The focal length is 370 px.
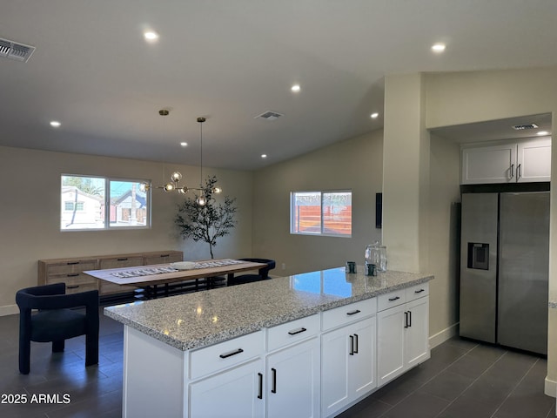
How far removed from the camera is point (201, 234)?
23.6 feet

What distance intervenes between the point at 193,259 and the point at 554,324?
19.0 feet

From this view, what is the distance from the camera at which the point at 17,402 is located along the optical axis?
9.20 feet

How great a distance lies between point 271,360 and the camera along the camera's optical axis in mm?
1988

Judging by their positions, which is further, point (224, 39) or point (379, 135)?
point (379, 135)

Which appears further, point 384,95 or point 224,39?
point 384,95

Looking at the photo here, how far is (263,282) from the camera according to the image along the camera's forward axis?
9.82ft

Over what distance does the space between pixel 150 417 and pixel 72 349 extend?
8.49 feet

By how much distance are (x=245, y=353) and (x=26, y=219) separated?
4.98 metres

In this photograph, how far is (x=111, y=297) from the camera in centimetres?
595

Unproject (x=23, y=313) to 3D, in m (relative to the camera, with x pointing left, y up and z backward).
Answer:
(2.23, -0.91, -3.29)

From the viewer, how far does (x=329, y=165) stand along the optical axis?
6.98 m

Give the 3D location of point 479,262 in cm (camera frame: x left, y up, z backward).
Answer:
(-226, -60, -421)

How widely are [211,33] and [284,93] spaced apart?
1488 mm

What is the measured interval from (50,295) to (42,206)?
237 centimetres

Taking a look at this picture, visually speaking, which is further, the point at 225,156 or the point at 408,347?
the point at 225,156

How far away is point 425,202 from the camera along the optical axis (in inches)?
150

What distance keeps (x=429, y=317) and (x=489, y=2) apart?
2973mm

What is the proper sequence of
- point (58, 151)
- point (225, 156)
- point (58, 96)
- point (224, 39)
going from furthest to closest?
point (225, 156)
point (58, 151)
point (58, 96)
point (224, 39)

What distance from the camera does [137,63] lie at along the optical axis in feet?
10.9

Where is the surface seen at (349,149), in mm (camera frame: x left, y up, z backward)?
(-1264, 1062, -6668)

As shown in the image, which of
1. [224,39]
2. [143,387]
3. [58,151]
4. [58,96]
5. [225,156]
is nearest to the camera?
[143,387]

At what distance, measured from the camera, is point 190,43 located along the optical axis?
10.0 ft
